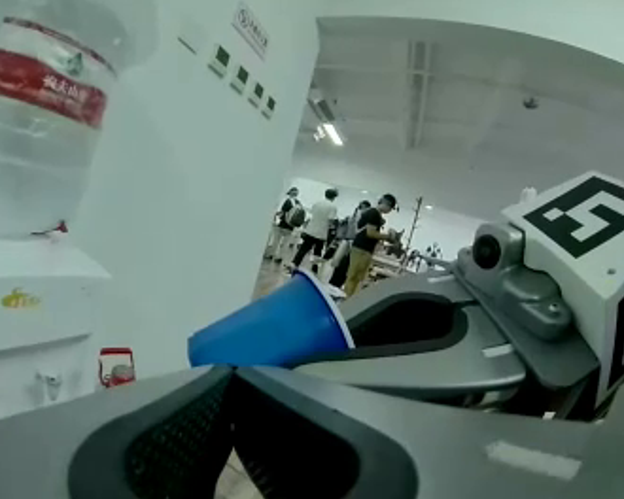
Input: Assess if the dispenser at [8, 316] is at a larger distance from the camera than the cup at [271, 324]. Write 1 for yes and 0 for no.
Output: 1
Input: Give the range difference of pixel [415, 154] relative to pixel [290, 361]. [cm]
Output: about 553.0cm
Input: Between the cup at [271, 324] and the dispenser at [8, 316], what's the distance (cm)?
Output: about 35.1cm
